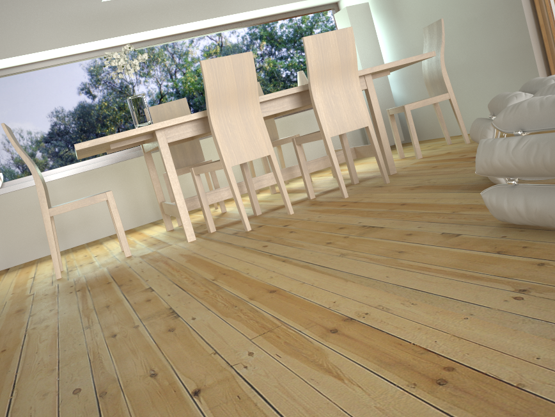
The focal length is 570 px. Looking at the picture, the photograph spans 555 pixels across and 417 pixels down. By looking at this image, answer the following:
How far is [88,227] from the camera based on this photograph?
5.27 meters

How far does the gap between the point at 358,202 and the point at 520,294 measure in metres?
1.92

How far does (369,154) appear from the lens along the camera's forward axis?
4.22 meters

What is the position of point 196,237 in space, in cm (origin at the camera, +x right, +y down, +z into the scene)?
(-52, 19, 364)

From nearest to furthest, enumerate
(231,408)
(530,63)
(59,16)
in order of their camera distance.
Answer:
(231,408) → (530,63) → (59,16)

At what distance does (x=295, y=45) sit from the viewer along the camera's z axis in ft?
21.2

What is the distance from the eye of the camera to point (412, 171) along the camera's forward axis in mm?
3877

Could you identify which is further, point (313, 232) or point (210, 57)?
point (210, 57)

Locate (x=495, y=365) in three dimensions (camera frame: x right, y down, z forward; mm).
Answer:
(397, 285, 1048)

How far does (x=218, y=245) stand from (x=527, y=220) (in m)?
1.77

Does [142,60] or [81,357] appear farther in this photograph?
[142,60]

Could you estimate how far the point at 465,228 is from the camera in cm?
204

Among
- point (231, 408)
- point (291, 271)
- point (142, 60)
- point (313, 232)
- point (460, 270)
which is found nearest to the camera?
point (231, 408)

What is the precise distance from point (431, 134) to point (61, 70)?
3.79 meters

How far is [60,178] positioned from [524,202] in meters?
4.40

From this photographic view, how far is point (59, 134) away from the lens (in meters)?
5.55

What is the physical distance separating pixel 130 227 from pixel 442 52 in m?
3.21

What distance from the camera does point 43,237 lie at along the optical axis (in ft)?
16.8

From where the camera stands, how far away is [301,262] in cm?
223

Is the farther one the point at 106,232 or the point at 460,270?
the point at 106,232

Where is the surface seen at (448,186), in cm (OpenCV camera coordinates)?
(89, -12, 295)

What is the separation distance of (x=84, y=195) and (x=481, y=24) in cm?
384

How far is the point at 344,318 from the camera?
59.1 inches
